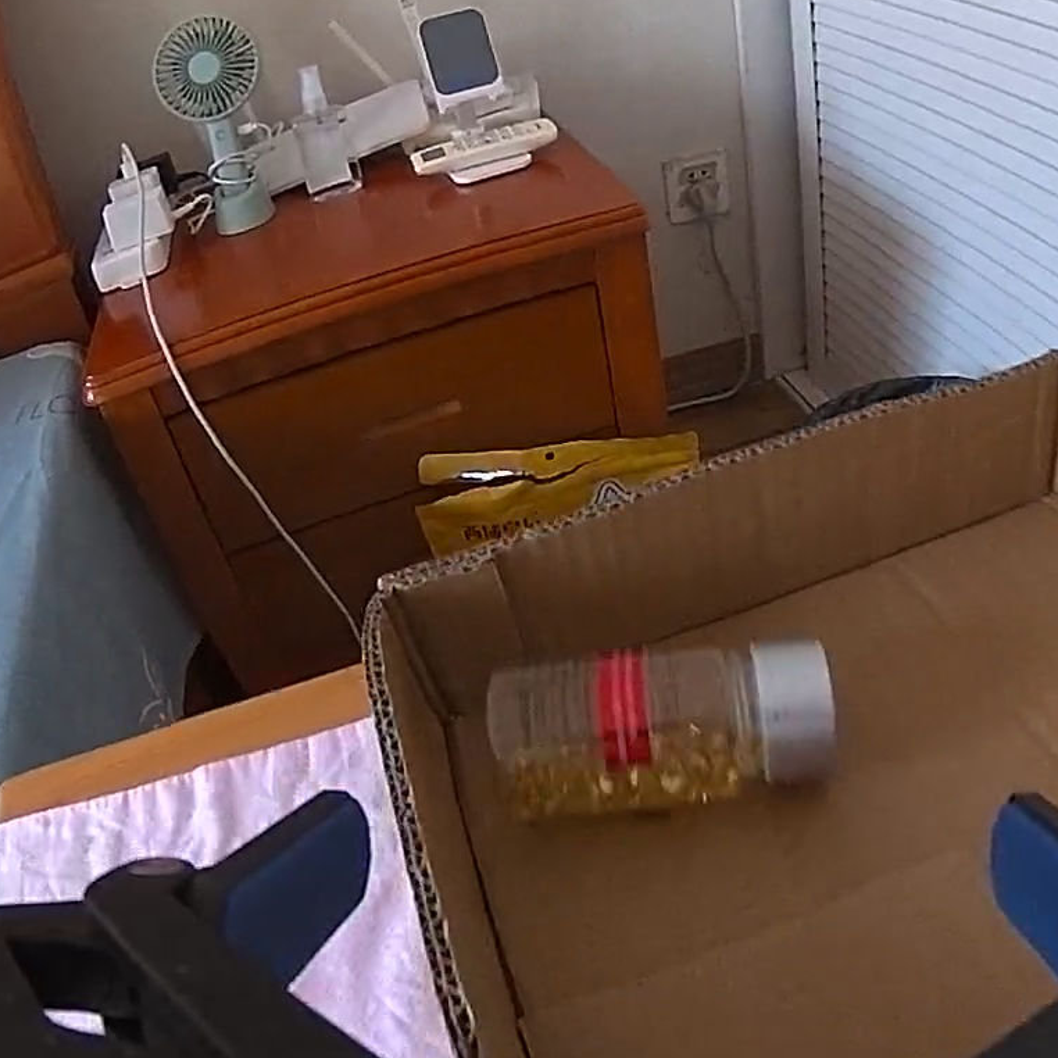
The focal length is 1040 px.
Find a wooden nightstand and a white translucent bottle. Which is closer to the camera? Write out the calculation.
Wooden nightstand: at (411, 318), depth ≈ 78.7 cm
White translucent bottle: at (635, 726), depth ≈ 26.6 cm
Depths: 26.6 < 78.7
Closer: white translucent bottle
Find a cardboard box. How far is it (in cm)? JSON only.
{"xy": [1043, 594], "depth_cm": 33.8}
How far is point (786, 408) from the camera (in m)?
1.42
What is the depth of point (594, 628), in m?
0.33
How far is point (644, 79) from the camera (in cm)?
114.2
